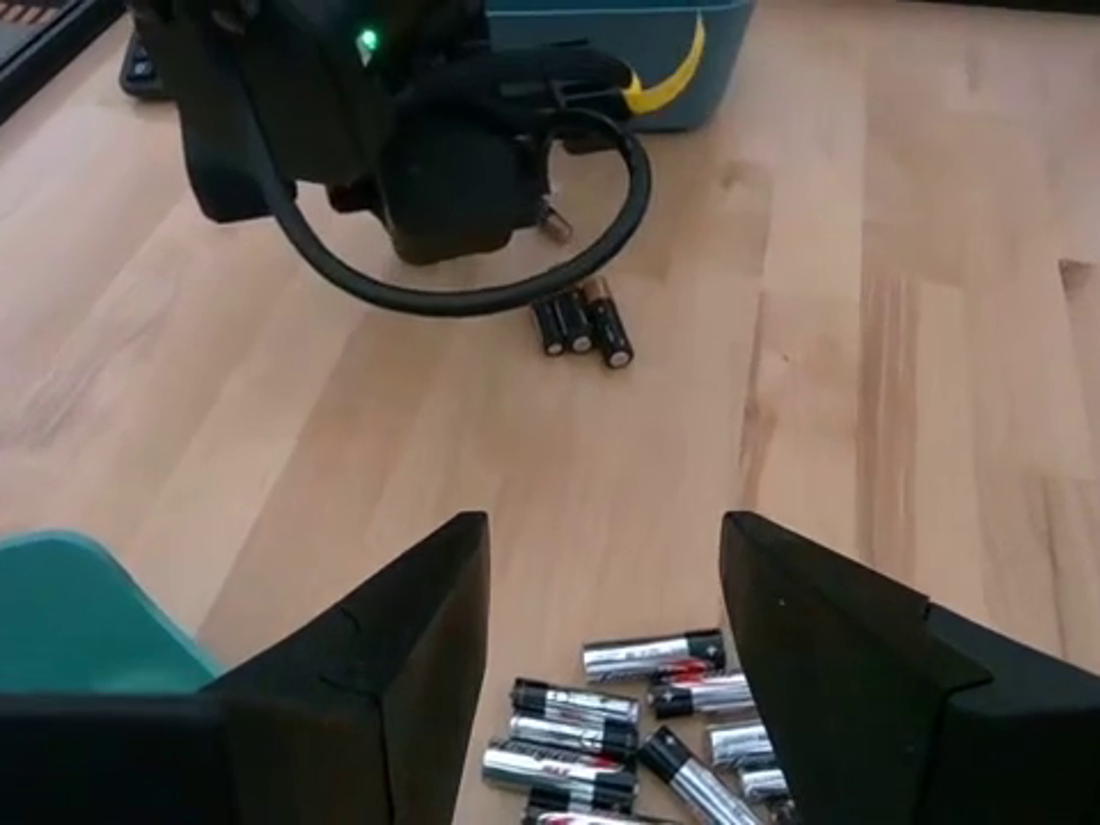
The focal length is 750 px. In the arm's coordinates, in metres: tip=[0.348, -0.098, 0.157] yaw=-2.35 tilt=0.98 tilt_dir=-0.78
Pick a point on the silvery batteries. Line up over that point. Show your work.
Silvery batteries: at (626, 739)
Going straight down, the gripper lands at: (573, 767)
Error right in the picture ≈ 0.018 m
Error up in the picture ≈ 0.009 m
Picture right, in the arm's axes = (cos(yaw), sin(yaw)) = (cos(-2.35), sin(-2.35)) = (-0.703, -0.711)
Picture up, in the arm's axes = (-sin(yaw), cos(yaw)) = (0.711, -0.703)
Move = error right · picture right + error up · picture up = 0.018 · (-0.703, -0.711) + 0.009 · (0.711, -0.703) = (-0.006, -0.019) m
Goal = tip + move = (0.348, -0.098) + (-0.006, -0.019) = (0.342, -0.117) m
Distance to move = √((-0.006)² + (-0.019)²) = 0.01992 m
Already lined up (within 0.02 m)? 0.01992 < 0.02, so yes
